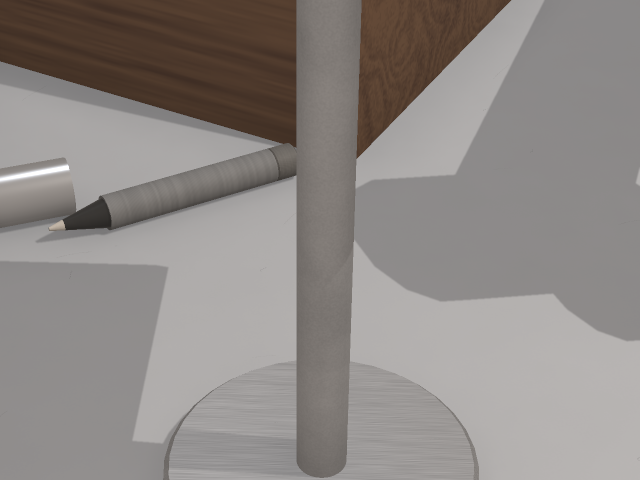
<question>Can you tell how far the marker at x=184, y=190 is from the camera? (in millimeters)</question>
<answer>approx. 585 millimeters</answer>
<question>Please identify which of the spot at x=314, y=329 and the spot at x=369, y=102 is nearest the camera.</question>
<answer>the spot at x=314, y=329</answer>
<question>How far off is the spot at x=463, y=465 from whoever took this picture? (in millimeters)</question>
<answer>approx. 451 millimeters</answer>
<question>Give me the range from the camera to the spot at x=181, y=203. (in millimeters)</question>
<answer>approx. 586 millimeters</answer>
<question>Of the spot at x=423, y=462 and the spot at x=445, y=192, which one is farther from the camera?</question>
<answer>the spot at x=445, y=192</answer>
